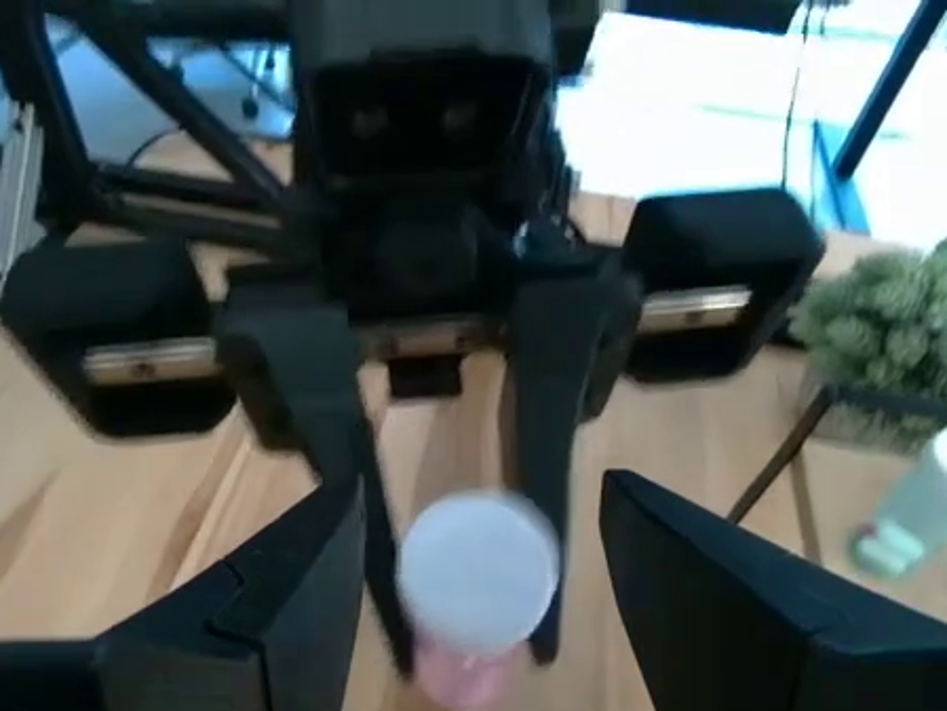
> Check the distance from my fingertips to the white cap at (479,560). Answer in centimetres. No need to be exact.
1
